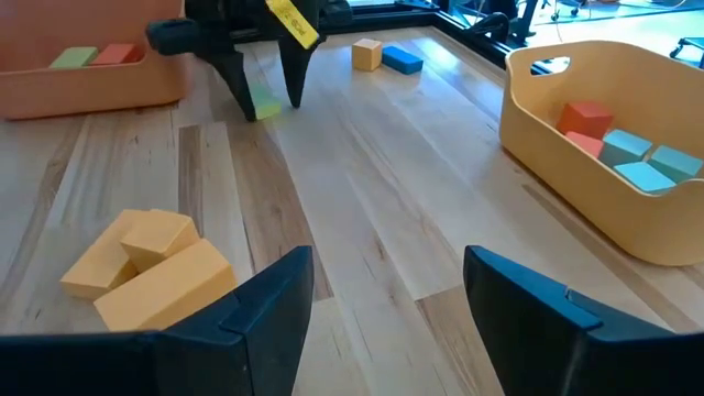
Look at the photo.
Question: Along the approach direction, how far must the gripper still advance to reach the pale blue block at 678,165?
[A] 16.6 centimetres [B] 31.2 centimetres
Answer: A

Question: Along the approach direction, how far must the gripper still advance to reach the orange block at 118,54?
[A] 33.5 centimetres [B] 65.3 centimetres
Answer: A

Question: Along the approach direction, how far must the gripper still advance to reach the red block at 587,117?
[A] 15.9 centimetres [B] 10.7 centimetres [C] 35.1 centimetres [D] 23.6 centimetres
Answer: D

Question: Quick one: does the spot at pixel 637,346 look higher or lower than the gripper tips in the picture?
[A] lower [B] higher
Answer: A

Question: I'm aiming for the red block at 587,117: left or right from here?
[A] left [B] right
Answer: B

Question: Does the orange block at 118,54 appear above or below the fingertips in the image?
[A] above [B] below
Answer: A

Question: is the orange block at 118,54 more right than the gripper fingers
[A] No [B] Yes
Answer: A

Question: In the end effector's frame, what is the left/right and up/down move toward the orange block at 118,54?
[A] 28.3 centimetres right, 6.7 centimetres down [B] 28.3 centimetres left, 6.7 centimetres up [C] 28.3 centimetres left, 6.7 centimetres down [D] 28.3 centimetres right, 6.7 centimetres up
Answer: B

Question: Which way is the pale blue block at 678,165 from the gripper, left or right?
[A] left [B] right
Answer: B

